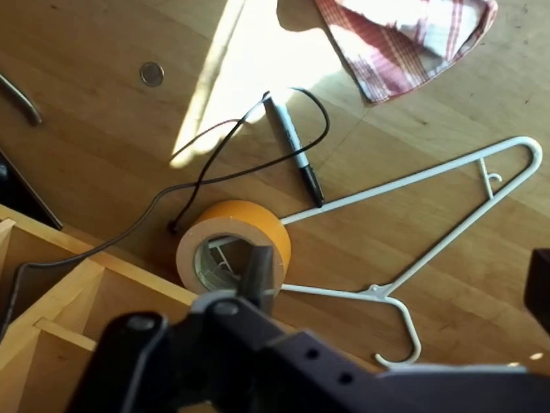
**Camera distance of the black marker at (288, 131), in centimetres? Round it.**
49 cm from the camera.

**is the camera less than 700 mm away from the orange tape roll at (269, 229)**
Yes.

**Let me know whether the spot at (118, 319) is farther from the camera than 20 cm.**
No.

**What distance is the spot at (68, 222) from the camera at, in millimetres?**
That's 592 mm.

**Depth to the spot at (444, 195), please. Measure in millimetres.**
The spot at (444, 195) sits about 494 mm away.

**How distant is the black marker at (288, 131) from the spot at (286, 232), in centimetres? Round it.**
approx 12 cm

